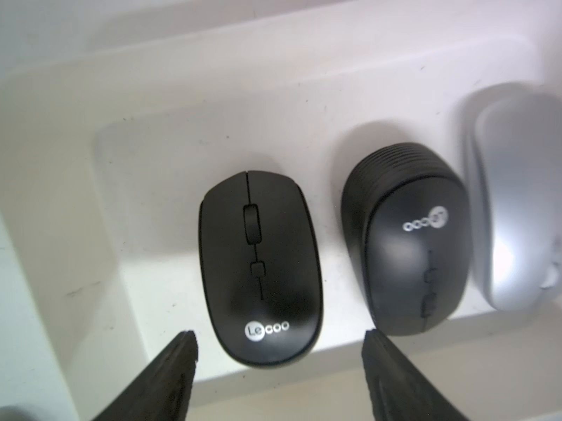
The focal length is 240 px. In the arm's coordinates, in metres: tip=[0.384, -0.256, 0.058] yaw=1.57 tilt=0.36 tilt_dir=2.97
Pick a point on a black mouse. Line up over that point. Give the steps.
Black mouse: pixel (259, 269)
Spot straight below the gripper: (280, 315)
Error right in the picture ~ -0.010 m
Error up in the picture ~ 0.020 m
Picture right, in the arm's axes = (cos(yaw), sin(yaw)) = (cos(1.57), sin(1.57)) = (0.001, 1.000)
Picture up, in the arm's axes = (-sin(yaw), cos(yaw)) = (-1.000, 0.001)
Move = error right * picture right + error up * picture up = -0.010 * (0.001, 1.000) + 0.020 * (-1.000, 0.001) = (-0.020, -0.010) m
New position = tip + move = (0.384, -0.256) + (-0.020, -0.010) = (0.364, -0.266) m
Length of the move = sqrt((-0.020)**2 + (-0.010)**2) = 0.022 m
Lined up before the move (within 0.02 m)? 0.022 >= 0.02, so no
